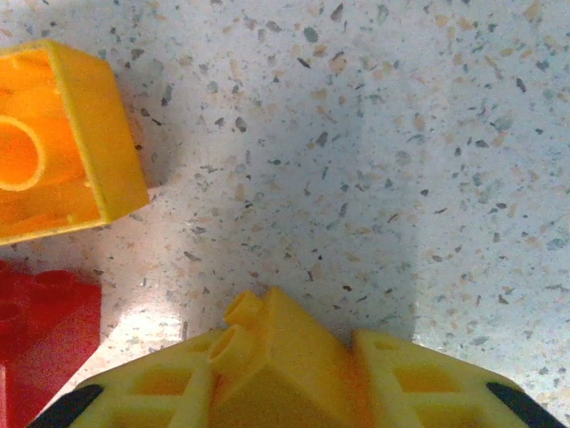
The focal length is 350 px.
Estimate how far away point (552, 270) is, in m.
0.086
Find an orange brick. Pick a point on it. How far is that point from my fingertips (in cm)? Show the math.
Where the fingertips would meet: pixel (291, 347), depth ≈ 9.3 cm
Orange brick: pixel (53, 143), depth ≈ 6.5 cm
Forward = object depth - fingertip depth = 6.5 - 9.3 = -2.8 cm
Right of the fingertips ≈ -4.5 cm
Down from the fingertips ≈ -4.9 cm
Total distance = √(forward² + right² + down²) = √((-2.8)² + (-4.5)² + (-4.9)²) = 7.2 cm
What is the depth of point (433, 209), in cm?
8.4
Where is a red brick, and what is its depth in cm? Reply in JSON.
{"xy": [36, 330], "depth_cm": 7.5}
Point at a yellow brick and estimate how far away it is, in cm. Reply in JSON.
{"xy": [267, 325], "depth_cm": 7.4}
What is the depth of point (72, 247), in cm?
8.9
